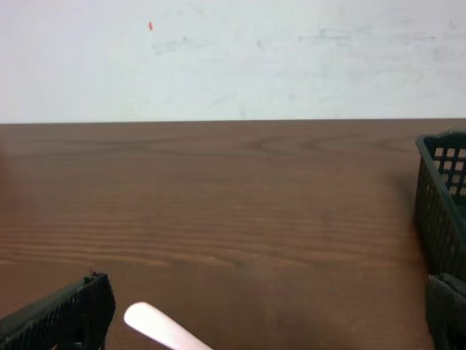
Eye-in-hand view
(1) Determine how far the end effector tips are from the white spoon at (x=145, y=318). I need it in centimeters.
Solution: approx. 21.6 centimeters
